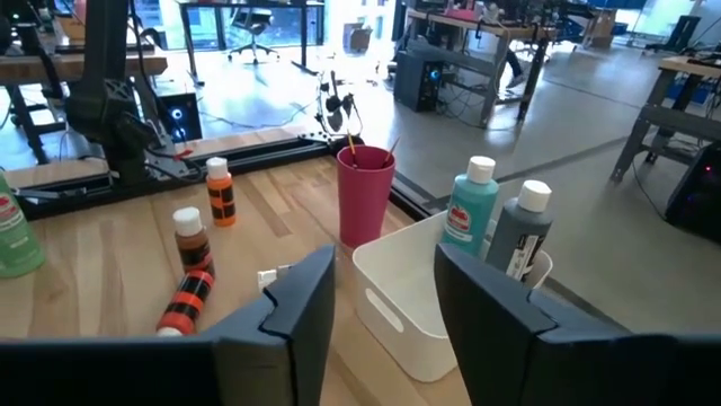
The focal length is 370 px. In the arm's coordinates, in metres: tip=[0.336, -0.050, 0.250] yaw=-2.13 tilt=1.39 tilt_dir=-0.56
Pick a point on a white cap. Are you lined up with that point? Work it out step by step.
White cap: pixel (534, 196)
Going straight down, the gripper lands: below the image
Error right in the image ~ 0.164 m
Error up in the image ~ 0.223 m
Image right, in the arm's axes = (cos(yaw), sin(yaw)) = (cos(-2.13), sin(-2.13)) = (-0.531, -0.848)
Image up, in the arm's axes = (-sin(yaw), cos(yaw)) = (0.848, -0.531)
Move = error right * image right + error up * image up = 0.164 * (-0.531, -0.848) + 0.223 * (0.848, -0.531) = (0.102, -0.257) m
Goal = tip + move = (0.336, -0.050) + (0.102, -0.257) = (0.438, -0.307) m
Distance to move = sqrt(0.102**2 + (-0.257)**2) = 0.277 m
Lined up (within 0.02 m)? 0.277 >= 0.02, so no
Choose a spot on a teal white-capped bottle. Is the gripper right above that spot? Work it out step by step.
Teal white-capped bottle: pixel (474, 195)
Going straight down, the gripper lands: below the image
Error right in the image ~ 0.120 m
Error up in the image ~ 0.264 m
Image right, in the arm's axes = (cos(yaw), sin(yaw)) = (cos(-2.13), sin(-2.13)) = (-0.531, -0.848)
Image up, in the arm's axes = (-sin(yaw), cos(yaw)) = (0.848, -0.531)
Move = error right * image right + error up * image up = 0.120 * (-0.531, -0.848) + 0.264 * (0.848, -0.531) = (0.160, -0.242) m
Goal = tip + move = (0.336, -0.050) + (0.160, -0.242) = (0.496, -0.292) m
Distance to move = sqrt(0.160**2 + (-0.242)**2) = 0.290 m
Lined up (within 0.02 m)? 0.290 >= 0.02, so no
